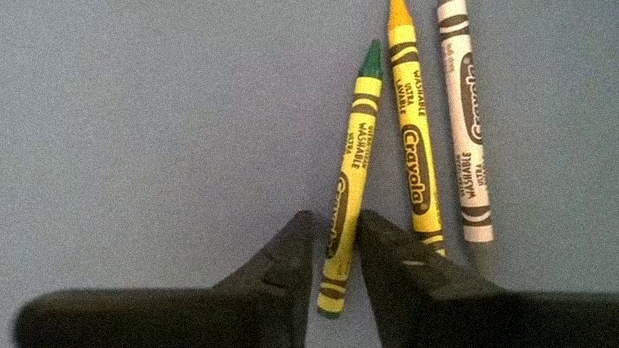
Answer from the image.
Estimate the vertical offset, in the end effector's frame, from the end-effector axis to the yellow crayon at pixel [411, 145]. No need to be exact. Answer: up by 1 inch
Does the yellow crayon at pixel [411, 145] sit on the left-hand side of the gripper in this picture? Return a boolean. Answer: false
